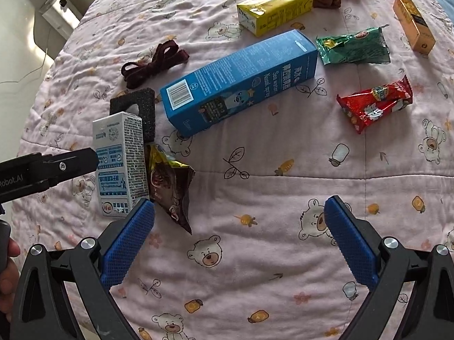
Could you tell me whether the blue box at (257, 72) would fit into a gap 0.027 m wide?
no
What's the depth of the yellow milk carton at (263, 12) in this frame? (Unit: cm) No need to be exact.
About 25 cm from the camera.
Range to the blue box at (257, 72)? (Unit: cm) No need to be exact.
The depth is 20 cm.
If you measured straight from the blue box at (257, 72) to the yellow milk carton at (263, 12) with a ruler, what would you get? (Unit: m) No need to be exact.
The distance is about 0.11 m.
